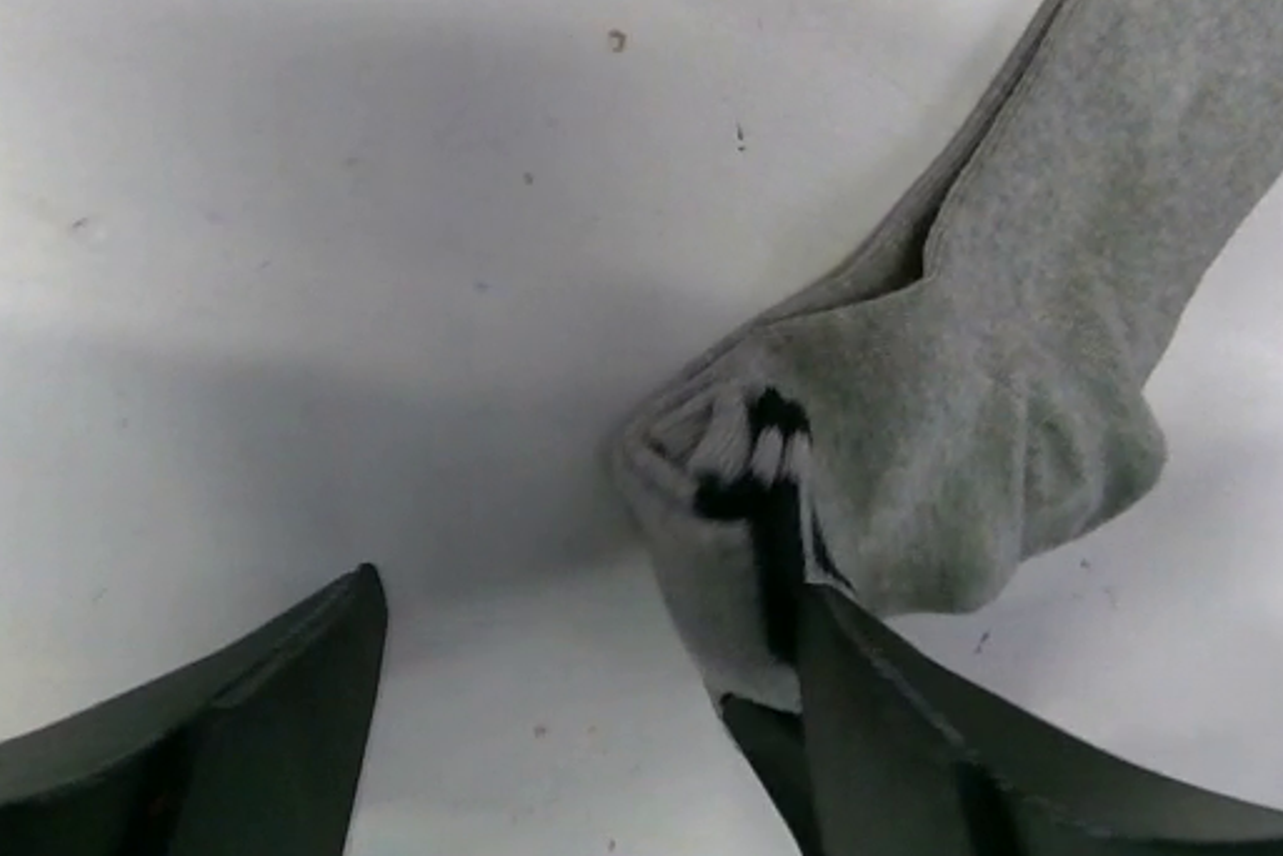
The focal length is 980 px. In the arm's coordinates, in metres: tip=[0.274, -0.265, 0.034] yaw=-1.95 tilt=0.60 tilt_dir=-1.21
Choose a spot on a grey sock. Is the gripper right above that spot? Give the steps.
Grey sock: pixel (919, 426)
Spot straight below the gripper: (528, 522)
Offset right in the picture ≈ 0.077 m
Offset up in the picture ≈ 0.008 m
Picture right, in the arm's axes = (cos(yaw), sin(yaw)) = (cos(-1.95), sin(-1.95)) = (-0.370, -0.929)
Picture up, in the arm's axes = (-sin(yaw), cos(yaw)) = (0.929, -0.370)
Move = offset right · picture right + offset up · picture up = 0.077 · (-0.370, -0.929) + 0.008 · (0.929, -0.370) = (-0.021, -0.074) m
Goal = tip + move = (0.274, -0.265) + (-0.021, -0.074) = (0.253, -0.339) m
Length of the move = √((-0.021)² + (-0.074)²) = 0.077 m
Lined up (within 0.02 m)? 0.077 ≥ 0.02, so no
